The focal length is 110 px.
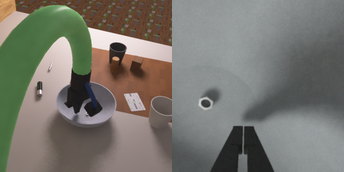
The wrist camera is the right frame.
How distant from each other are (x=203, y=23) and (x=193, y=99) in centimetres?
5.3

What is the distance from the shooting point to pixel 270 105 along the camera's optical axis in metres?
0.086

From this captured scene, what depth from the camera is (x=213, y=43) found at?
2.52 inches

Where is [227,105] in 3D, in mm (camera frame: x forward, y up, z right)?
(83, -15, -24)

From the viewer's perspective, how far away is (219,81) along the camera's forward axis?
0.247ft

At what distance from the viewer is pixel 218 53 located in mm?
67

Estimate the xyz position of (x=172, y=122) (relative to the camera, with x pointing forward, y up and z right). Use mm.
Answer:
(82, -29, -69)

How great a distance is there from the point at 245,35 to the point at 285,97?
4.9 cm

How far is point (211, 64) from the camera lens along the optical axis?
0.230ft

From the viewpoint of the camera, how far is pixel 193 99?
7.8 centimetres

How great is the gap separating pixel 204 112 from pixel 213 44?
0.170ft

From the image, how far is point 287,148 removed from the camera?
0.302ft

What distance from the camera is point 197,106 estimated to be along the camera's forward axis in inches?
3.16

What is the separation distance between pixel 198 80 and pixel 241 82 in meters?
0.030

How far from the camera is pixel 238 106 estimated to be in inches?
3.33

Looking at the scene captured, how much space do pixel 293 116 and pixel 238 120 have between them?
42 mm

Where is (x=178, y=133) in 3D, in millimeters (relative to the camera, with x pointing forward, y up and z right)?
(87, -41, -68)
